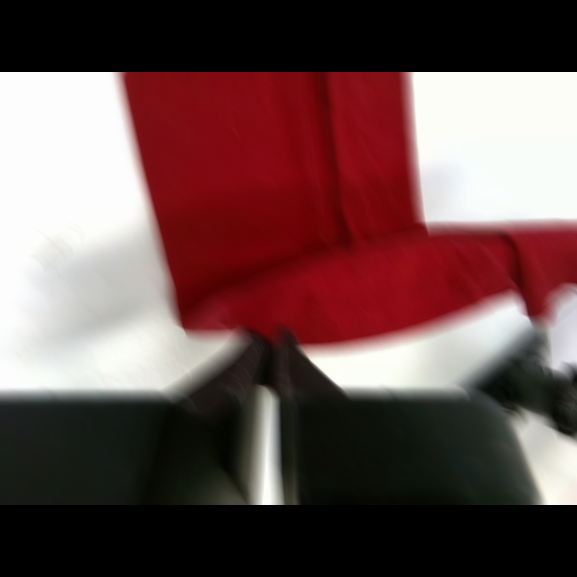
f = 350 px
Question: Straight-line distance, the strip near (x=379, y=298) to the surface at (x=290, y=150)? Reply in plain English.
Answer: Somewhere around 0.148 meters.

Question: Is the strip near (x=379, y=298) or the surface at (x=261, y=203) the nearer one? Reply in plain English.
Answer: the strip near (x=379, y=298)

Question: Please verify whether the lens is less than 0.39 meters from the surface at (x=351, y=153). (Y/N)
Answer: Y.

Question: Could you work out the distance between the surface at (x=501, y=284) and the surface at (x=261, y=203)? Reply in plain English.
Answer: My estimate is 0.165 meters.

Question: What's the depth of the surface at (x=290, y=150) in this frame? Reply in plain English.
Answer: The surface at (x=290, y=150) sits about 0.264 meters away.

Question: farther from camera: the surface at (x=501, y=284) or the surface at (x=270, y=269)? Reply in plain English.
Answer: I think the surface at (x=270, y=269).

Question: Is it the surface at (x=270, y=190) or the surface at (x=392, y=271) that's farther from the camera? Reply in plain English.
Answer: The surface at (x=270, y=190) is the farther one.

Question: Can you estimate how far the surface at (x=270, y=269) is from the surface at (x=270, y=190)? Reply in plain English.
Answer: Around 0.059 meters, point to point.

